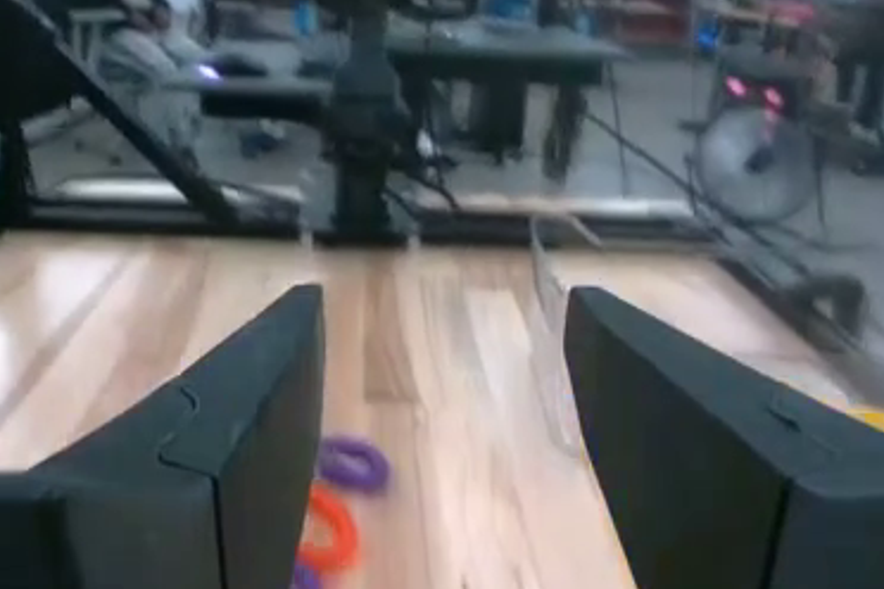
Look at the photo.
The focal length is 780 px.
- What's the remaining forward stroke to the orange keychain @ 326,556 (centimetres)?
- About 19.3 centimetres
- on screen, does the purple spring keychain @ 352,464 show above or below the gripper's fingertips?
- Below
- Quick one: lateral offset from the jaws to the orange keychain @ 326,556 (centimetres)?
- Left by 3.3 centimetres
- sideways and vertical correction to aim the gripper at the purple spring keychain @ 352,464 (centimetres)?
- Left by 2.2 centimetres / down by 25.4 centimetres
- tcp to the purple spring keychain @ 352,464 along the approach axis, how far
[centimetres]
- About 26.4 centimetres
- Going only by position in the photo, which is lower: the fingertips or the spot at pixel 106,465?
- The spot at pixel 106,465
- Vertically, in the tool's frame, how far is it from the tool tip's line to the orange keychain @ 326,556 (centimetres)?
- Down by 24.9 centimetres
